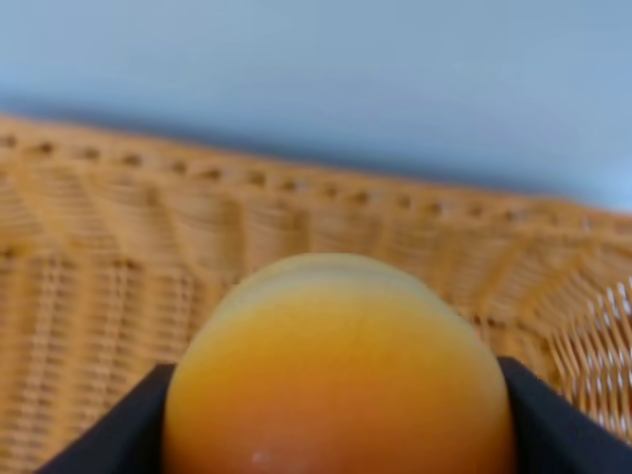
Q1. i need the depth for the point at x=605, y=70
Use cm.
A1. 20.2 centimetres

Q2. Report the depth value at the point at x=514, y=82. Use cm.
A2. 20.7 centimetres

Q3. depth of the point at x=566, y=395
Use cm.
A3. 11.2 centimetres

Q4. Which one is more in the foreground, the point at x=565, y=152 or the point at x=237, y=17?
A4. the point at x=237, y=17

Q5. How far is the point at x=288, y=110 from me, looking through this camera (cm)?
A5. 22.0 centimetres

